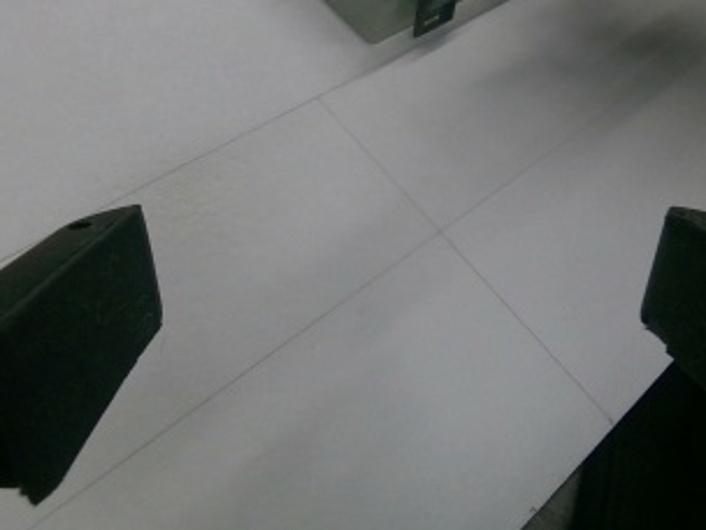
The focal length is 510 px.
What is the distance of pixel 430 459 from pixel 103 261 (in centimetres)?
14.6

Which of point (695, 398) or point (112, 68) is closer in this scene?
point (695, 398)

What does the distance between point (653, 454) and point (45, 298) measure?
22.4 cm

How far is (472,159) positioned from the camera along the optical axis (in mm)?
248

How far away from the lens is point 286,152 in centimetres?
23.6

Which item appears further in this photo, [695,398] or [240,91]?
[240,91]

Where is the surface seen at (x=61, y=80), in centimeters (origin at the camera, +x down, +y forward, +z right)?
(-8.6, 23.8, -13.6)

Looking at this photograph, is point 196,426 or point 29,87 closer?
point 196,426

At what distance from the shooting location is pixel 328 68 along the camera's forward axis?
261 millimetres

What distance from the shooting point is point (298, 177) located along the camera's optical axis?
0.757ft

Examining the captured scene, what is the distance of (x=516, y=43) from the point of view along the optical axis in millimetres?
286

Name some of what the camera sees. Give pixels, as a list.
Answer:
- box [395,5]

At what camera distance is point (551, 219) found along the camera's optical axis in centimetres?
23.9

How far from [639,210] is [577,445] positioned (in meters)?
0.12

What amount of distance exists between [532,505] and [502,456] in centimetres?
2.0

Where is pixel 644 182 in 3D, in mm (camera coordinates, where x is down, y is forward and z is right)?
(-43, 255, 151)

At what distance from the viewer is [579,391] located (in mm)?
204

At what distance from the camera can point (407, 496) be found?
0.591 ft
